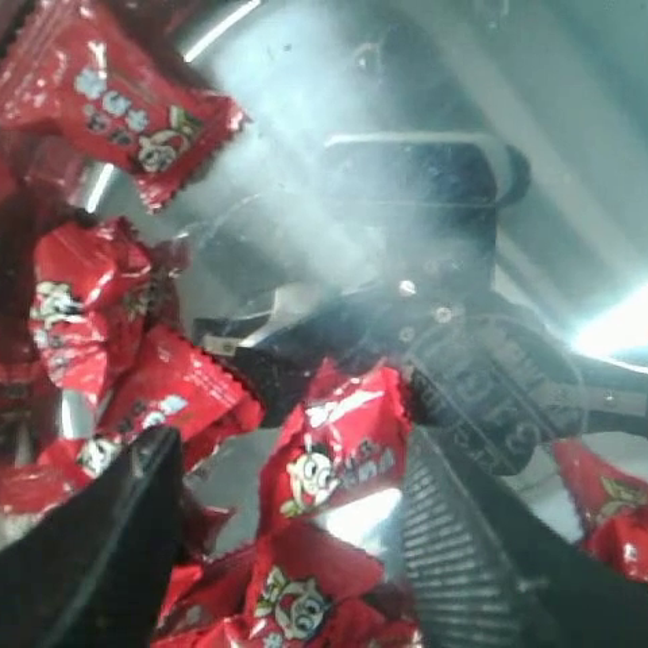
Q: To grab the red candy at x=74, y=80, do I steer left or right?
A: left
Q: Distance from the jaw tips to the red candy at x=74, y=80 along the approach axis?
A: 0.8 inches
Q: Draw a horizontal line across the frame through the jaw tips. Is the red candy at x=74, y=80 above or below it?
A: above
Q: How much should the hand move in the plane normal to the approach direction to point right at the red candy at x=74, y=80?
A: left: 1.5 inches / up: 2.6 inches
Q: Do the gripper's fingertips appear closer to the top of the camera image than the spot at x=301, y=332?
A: no
